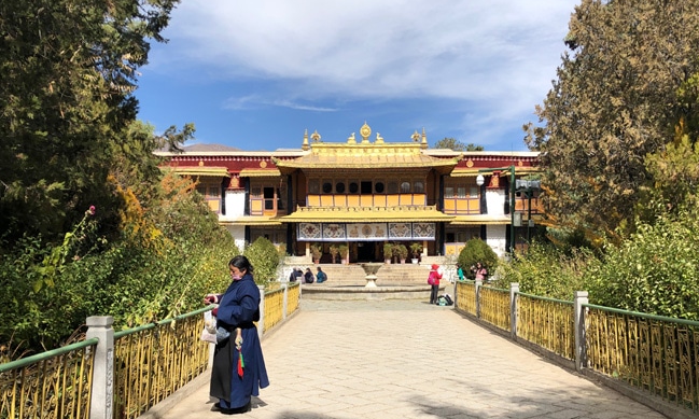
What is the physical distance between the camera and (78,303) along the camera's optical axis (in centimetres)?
570

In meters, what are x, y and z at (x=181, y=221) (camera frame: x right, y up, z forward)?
(-5.68, -0.40, 20.30)

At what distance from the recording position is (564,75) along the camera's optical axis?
20658mm

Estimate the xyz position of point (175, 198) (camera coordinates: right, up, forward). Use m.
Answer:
(-6.38, 0.40, 21.95)

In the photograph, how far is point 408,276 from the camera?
104 ft

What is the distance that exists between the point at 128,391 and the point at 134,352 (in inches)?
12.9

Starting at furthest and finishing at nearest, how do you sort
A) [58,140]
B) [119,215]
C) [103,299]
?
1. [119,215]
2. [58,140]
3. [103,299]

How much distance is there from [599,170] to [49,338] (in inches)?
630

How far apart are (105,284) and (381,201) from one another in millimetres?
28991

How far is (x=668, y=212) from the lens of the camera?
1292 centimetres

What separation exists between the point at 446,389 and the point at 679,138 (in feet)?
33.0

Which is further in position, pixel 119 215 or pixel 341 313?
pixel 341 313

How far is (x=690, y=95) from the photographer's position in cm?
1327

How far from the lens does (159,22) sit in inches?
660

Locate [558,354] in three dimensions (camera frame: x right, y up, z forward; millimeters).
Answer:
(2987, -2078, 8497)

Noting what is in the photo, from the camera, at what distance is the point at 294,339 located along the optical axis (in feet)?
37.7

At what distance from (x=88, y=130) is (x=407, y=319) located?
30.2 ft

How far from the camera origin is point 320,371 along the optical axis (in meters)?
8.04

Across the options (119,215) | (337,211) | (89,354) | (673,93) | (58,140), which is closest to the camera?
(89,354)

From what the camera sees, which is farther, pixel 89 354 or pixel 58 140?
pixel 58 140

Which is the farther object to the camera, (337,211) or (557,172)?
(337,211)

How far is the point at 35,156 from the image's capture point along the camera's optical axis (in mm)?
7689

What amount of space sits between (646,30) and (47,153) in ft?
49.5
